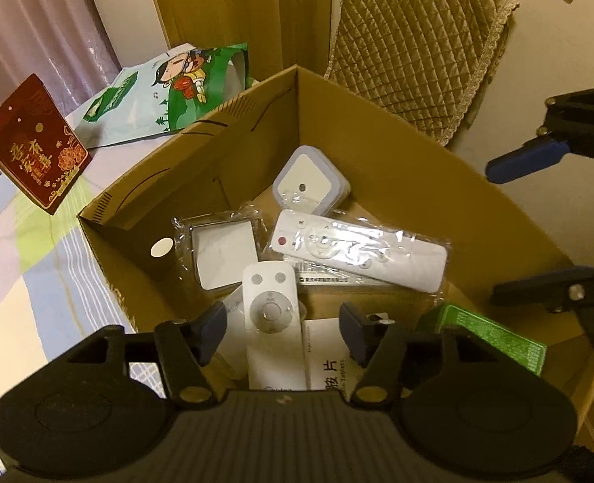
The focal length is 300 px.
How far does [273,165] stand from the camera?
30.0 cm

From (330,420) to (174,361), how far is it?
0.151 feet

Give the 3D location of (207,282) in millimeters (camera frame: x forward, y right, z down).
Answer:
(249, -76, 35)

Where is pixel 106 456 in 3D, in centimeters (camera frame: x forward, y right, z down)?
(3.5, -3.3, 3.8)

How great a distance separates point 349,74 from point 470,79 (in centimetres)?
35.7

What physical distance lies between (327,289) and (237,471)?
0.220m

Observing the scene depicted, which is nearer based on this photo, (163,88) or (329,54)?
(163,88)

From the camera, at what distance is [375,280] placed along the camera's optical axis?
0.798ft

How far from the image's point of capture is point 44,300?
10.39 inches

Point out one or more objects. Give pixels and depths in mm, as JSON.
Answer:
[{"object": "open cardboard box", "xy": [372, 138], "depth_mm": 225}, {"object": "green cartoon bag", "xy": [161, 93], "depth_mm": 330}, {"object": "red printed tin", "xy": [32, 142], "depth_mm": 245}, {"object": "bagged white square", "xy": [222, 255], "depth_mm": 253}, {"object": "quilted cover", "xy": [412, 49], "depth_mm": 549}, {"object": "plastic wrapper", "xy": [355, 255], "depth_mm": 239}]

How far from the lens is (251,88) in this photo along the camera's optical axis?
0.691ft

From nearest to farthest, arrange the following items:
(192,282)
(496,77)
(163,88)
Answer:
(192,282) < (163,88) < (496,77)

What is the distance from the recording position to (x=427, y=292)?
22.2 cm

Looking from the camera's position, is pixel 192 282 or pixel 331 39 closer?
pixel 192 282

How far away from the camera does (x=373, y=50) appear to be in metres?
0.628

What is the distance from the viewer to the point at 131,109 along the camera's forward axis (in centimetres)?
34.4

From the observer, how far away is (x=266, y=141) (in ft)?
0.871

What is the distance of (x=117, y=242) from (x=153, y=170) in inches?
2.51
